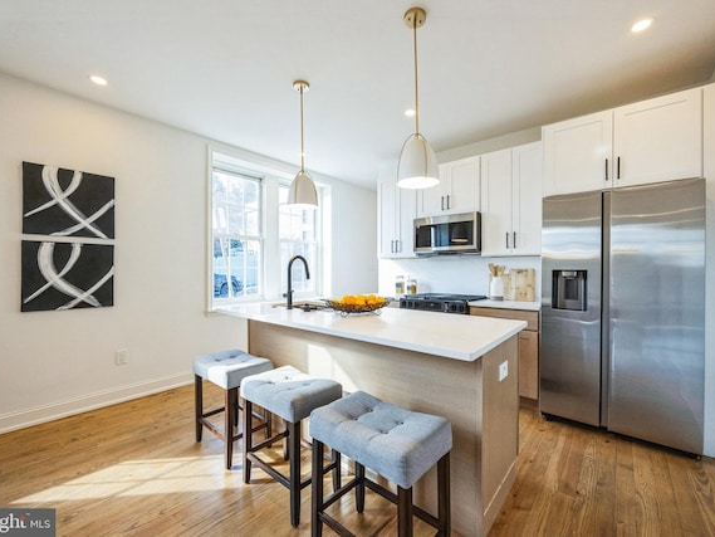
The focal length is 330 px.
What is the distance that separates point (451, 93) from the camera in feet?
8.75

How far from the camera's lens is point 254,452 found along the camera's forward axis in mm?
2002

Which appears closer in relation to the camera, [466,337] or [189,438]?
[466,337]

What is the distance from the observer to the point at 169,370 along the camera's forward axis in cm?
337

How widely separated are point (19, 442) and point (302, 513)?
2.23 meters

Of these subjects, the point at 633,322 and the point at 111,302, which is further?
the point at 111,302

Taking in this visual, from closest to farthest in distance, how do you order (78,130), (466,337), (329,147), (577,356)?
(466,337) < (577,356) < (78,130) < (329,147)

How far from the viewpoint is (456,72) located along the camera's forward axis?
2369 millimetres

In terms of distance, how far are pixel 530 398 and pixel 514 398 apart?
3.90 feet

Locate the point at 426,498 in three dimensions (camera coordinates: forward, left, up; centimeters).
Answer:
(157, -34, -111)

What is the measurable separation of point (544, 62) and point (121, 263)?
3.84 metres

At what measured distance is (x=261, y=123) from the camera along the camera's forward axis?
3287mm

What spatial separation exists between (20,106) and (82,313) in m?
1.67

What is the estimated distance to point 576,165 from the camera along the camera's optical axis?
8.22ft

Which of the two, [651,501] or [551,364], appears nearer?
[651,501]

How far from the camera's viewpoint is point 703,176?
2.02 meters

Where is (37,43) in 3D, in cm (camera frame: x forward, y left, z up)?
(220, 206, 145)

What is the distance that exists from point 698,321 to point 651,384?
497 mm

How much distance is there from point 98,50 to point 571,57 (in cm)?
317

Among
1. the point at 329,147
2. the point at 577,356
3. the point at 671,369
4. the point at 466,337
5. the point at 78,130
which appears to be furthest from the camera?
the point at 329,147

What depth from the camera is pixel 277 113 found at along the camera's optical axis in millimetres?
3067

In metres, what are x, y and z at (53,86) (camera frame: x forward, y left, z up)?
(2.70, 2.41, 1.45)

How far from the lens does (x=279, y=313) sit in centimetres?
222
